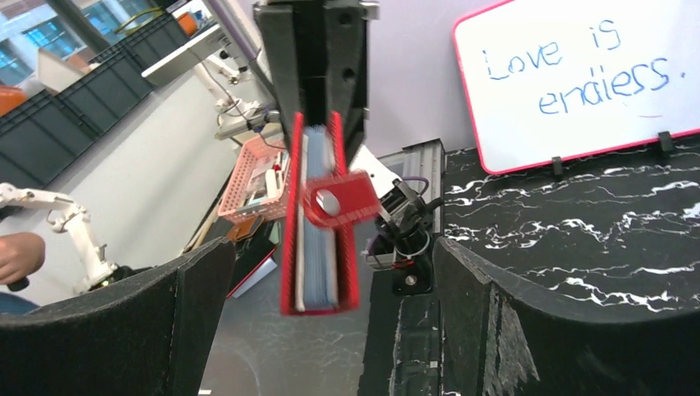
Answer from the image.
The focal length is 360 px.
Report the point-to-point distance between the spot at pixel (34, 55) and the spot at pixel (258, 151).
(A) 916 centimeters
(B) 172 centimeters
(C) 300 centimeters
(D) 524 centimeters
(B)
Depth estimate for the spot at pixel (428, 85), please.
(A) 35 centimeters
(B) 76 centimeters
(B)
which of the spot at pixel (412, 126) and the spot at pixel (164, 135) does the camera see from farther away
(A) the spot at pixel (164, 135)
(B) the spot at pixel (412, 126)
(A)
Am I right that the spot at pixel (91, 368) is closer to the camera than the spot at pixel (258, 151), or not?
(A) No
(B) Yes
(B)
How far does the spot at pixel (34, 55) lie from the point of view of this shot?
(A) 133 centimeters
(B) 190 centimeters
(B)
